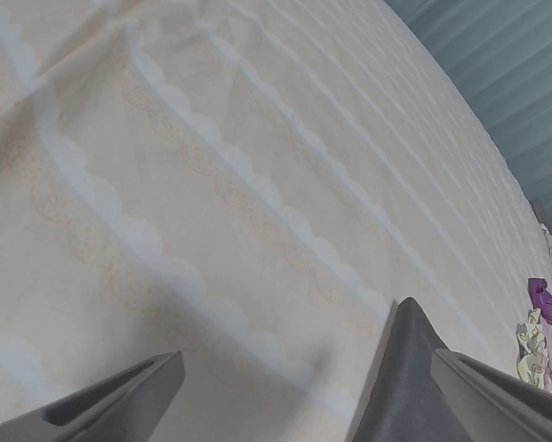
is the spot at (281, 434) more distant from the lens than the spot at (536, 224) Nope.
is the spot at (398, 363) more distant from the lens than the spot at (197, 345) Yep.
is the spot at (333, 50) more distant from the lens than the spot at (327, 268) Yep.
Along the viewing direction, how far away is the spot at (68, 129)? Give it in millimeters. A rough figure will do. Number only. 119
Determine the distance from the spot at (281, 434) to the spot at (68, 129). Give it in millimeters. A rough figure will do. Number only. 192
